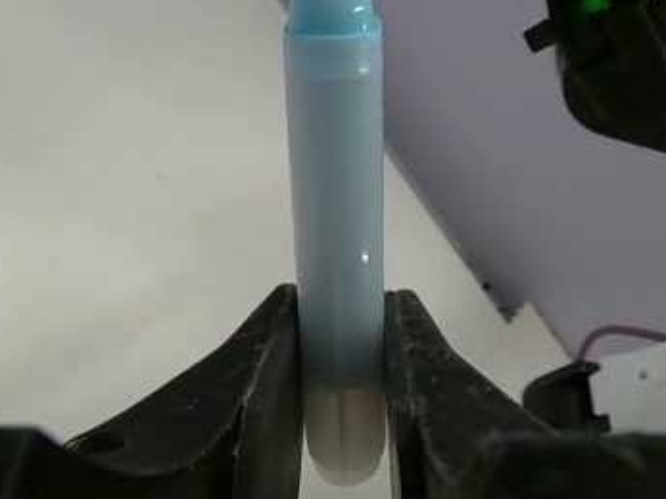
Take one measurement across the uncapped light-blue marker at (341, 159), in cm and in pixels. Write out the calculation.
Real size ~ 1.4 cm
Endpoints: (291, 160), (383, 159)
Apparent size = sqrt((383 - 291)**2 + (160 - 159)**2) = 92 px
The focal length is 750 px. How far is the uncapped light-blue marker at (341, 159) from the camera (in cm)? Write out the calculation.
Distance = focal length * real size / apparent size = 750 * 1.4 / 92 = 11.4 cm
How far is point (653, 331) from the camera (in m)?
0.78
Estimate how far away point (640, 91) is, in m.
0.29
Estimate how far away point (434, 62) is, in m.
0.80
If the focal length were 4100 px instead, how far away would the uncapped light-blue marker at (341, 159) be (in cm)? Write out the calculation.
Distance = focal length * real size / apparent size = 4100 * 1.4 / 92 = 62.4 cm
